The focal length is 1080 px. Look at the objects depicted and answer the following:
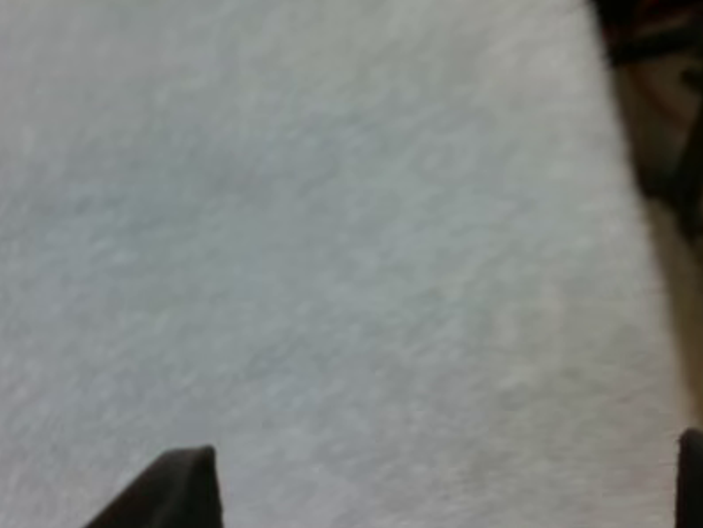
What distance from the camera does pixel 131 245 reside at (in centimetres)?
42.2

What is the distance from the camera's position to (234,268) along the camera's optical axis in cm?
41.5

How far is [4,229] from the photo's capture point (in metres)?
0.428

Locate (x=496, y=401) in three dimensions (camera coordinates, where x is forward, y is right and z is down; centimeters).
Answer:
(39.0, 5.3, 5.0)

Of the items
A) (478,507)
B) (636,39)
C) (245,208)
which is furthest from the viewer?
(636,39)

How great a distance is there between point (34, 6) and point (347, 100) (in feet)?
0.460

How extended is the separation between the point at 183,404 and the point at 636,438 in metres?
0.165

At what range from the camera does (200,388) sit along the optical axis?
400 mm

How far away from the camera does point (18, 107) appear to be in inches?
17.57

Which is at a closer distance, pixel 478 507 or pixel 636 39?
pixel 478 507

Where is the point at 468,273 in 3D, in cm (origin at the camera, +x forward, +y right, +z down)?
(40.7, 4.4, 0.4)

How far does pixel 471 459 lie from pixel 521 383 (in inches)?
1.32

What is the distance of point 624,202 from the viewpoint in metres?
0.412

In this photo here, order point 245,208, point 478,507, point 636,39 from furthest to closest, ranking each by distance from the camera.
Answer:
1. point 636,39
2. point 245,208
3. point 478,507

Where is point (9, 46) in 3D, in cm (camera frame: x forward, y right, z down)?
(45.6, -14.1, -9.0)

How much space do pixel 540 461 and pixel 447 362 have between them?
49 mm

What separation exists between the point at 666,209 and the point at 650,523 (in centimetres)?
86.3

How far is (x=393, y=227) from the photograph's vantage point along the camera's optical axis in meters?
0.416

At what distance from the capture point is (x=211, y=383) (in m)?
0.401

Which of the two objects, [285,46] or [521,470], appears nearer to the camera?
[521,470]

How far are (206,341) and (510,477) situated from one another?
0.405 ft

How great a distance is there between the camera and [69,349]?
1.342 feet
